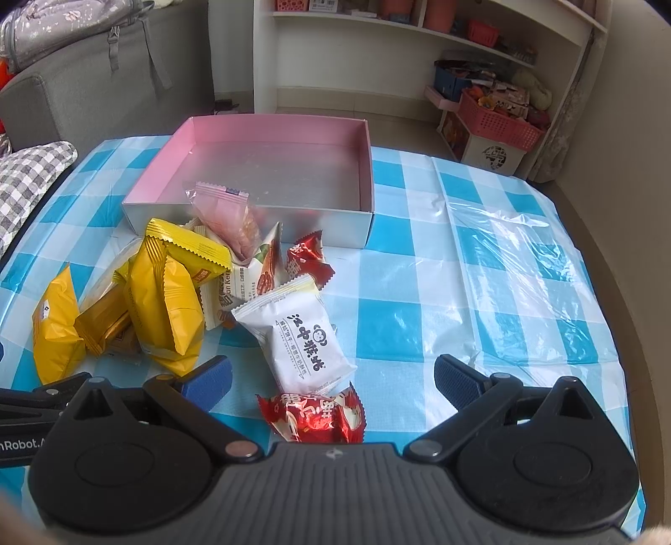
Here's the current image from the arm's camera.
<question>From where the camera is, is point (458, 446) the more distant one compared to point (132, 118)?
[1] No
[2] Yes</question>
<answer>1</answer>
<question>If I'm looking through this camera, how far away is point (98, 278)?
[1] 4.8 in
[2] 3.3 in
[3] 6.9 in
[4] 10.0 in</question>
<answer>4</answer>
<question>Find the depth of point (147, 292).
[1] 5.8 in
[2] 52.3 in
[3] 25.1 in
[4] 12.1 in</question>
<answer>1</answer>
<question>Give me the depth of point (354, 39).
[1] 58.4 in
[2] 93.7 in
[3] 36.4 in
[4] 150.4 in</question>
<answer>3</answer>
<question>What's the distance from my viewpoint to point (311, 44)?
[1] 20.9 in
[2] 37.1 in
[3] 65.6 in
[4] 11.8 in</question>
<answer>2</answer>
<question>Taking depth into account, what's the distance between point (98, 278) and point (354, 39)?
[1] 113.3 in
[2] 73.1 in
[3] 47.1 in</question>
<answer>3</answer>
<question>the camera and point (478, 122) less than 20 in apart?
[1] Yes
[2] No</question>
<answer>2</answer>
